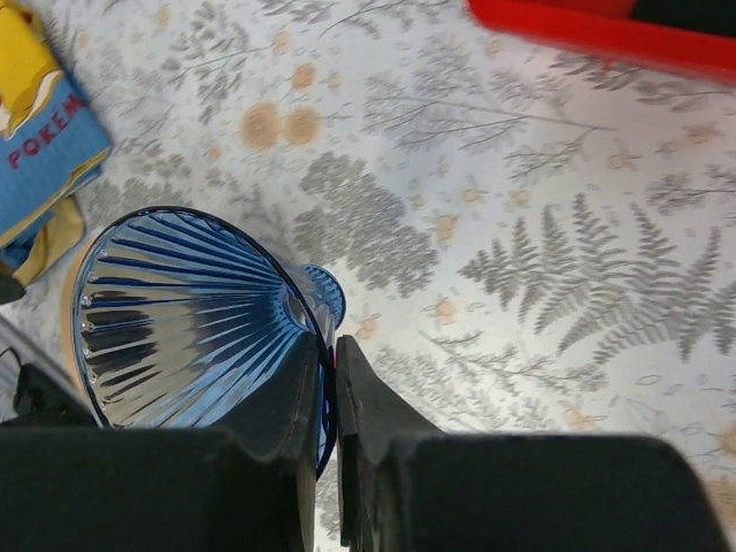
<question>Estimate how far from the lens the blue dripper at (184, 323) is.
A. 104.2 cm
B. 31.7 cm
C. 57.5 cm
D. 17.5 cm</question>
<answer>D. 17.5 cm</answer>
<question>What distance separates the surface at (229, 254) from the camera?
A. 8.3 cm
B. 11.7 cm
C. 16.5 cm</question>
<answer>C. 16.5 cm</answer>
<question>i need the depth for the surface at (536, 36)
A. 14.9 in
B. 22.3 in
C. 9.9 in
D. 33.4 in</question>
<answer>C. 9.9 in</answer>
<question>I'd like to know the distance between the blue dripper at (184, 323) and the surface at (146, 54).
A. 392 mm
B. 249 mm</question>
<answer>A. 392 mm</answer>
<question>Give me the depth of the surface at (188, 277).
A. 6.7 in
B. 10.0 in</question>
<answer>A. 6.7 in</answer>
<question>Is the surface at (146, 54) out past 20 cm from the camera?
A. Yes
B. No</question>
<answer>A. Yes</answer>
